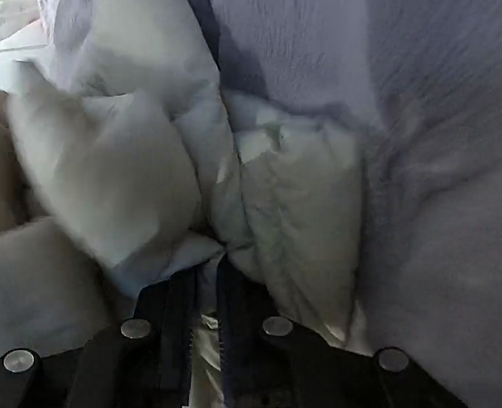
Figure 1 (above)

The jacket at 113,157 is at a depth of 9 cm.
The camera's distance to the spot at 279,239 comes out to 10 cm.
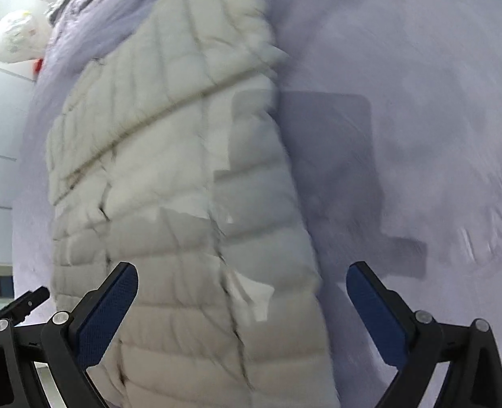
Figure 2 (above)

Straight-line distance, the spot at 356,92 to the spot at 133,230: 21 cm.
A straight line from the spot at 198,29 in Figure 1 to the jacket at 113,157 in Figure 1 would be 5 cm long.
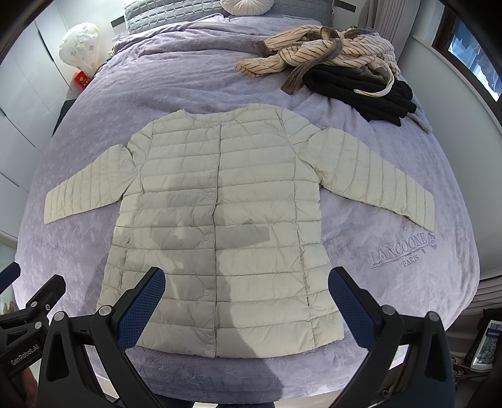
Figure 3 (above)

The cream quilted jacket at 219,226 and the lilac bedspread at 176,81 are 59 cm apart.
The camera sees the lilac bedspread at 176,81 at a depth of 55 cm.
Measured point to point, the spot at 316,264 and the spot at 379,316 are 24 cm apart.
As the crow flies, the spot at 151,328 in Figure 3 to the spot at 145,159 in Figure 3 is 35 cm.
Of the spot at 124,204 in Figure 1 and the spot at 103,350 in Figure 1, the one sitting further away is the spot at 124,204 in Figure 1.
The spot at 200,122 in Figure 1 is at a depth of 11 cm.
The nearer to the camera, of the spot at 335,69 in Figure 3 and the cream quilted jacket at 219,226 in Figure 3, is the cream quilted jacket at 219,226 in Figure 3.
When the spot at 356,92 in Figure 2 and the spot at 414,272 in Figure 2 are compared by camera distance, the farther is the spot at 356,92 in Figure 2.
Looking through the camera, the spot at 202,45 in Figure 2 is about 18 cm away.
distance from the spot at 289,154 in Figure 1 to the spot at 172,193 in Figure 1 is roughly 3 cm
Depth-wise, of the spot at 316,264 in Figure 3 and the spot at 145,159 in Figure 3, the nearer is the spot at 316,264 in Figure 3.
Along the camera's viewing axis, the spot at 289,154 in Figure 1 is 9 cm out.
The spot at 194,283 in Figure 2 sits 16 cm from the camera.
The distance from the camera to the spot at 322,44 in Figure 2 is 16 cm.
